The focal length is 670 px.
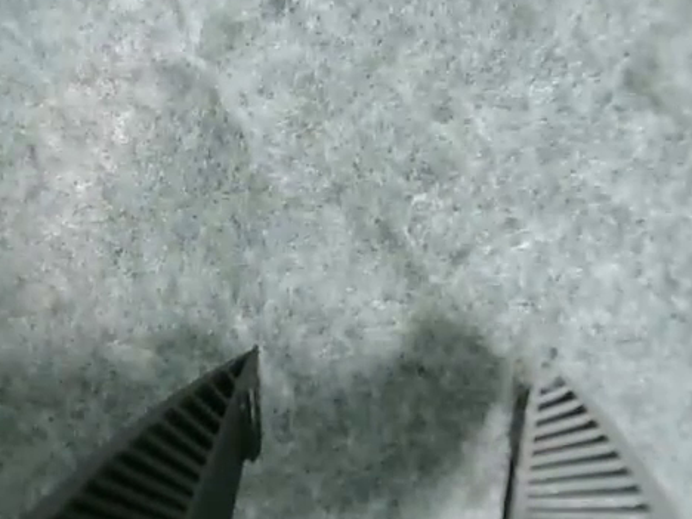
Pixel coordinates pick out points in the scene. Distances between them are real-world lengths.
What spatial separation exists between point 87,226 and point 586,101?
102mm

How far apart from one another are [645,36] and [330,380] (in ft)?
0.300

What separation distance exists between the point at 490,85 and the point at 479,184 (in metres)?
0.020

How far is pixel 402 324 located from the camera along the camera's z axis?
0.131 m

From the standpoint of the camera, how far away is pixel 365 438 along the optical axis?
0.128 m

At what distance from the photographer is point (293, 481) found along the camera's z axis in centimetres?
12.8

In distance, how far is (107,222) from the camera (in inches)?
5.23

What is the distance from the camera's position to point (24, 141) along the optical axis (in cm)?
13.5

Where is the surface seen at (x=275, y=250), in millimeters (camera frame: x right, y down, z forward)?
(-14, -2, 132)

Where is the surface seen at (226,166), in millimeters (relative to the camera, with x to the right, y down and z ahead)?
(-24, -19, 134)

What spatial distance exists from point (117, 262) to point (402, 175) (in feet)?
0.197

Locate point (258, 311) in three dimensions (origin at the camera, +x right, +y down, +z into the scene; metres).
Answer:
(-0.017, 0.010, 0.131)

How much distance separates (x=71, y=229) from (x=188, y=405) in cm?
4.8

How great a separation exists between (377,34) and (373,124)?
19 millimetres

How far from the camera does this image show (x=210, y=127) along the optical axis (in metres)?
0.135

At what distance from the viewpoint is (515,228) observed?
133 mm

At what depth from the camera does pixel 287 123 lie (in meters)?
0.135

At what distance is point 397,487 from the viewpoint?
12.7cm
